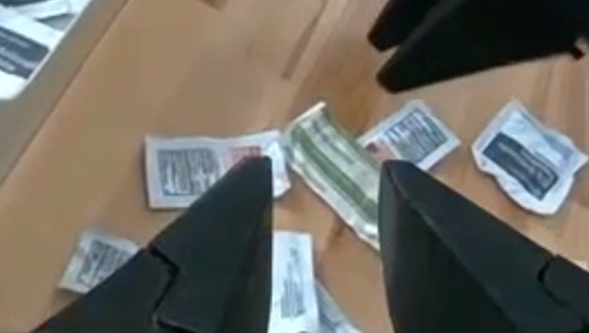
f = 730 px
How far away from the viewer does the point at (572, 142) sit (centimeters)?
38.6 cm
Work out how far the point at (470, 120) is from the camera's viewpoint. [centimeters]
37.7 cm
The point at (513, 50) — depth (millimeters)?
282 mm
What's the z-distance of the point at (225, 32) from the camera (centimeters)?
36.2 cm
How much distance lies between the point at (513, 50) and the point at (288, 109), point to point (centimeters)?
11.2 cm
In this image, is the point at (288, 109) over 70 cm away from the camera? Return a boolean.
false
